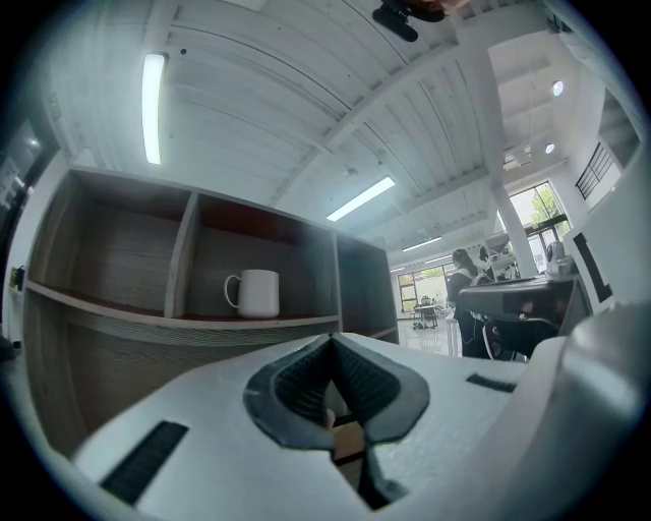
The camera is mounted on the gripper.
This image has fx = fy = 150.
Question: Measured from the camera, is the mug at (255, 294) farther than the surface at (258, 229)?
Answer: No.

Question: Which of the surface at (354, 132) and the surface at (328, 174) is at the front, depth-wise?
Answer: The surface at (354, 132).

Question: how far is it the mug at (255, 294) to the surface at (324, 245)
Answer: ~21.2 cm.

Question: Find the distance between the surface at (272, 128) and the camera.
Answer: ~138.9 cm.

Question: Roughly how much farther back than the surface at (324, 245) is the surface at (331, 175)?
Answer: ~175.1 cm.

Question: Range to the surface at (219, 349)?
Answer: ~26.4 cm.

